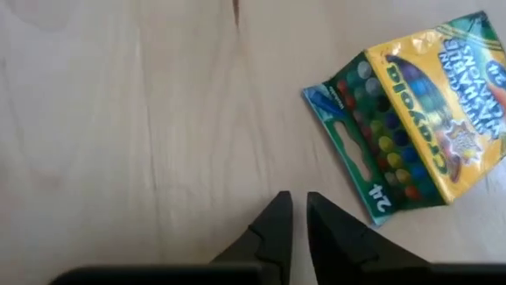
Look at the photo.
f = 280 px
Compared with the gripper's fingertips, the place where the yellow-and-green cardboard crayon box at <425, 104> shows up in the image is higher.
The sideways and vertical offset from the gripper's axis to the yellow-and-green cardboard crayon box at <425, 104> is 5.3 cm right and 3.4 cm up.
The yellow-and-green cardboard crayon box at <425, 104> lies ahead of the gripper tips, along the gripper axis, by 2.3 cm.
